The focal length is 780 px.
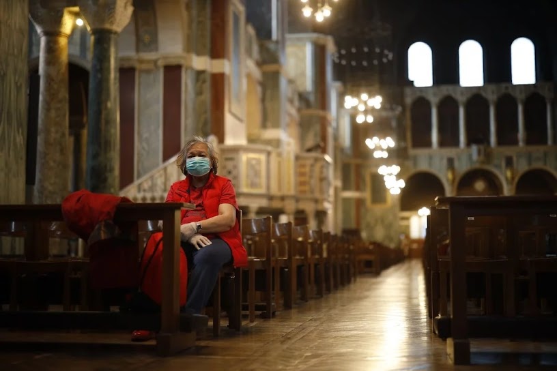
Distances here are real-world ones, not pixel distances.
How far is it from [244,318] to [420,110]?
106ft

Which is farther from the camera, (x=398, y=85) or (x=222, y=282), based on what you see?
(x=398, y=85)

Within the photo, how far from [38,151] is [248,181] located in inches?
208

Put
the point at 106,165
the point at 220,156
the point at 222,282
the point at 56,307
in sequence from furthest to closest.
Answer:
the point at 220,156, the point at 106,165, the point at 56,307, the point at 222,282

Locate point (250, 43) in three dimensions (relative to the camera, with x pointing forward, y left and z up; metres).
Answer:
(20.95, 0.76, 3.79)

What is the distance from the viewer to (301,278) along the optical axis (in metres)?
10.6

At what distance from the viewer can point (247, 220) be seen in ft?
24.4

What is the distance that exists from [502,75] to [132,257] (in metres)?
35.5

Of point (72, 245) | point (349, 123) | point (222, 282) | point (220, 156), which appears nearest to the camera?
point (222, 282)

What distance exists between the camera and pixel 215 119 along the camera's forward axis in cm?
1697

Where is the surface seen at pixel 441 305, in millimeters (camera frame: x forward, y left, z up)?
(6027, -1257, -926)

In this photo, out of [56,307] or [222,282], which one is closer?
[222,282]

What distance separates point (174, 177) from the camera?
15.2 metres

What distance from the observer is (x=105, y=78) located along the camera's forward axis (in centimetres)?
1112

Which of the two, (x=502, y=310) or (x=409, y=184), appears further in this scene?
(x=409, y=184)

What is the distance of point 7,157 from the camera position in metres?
6.49

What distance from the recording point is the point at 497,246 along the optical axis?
754 cm

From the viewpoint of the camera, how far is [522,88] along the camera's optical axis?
1454 inches

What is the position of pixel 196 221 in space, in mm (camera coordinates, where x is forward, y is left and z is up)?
(5395, 561, -251)

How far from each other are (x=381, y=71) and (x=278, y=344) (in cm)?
3331

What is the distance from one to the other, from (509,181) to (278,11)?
18.5 metres

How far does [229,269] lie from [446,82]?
34.5m

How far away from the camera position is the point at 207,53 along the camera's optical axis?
17.0 metres
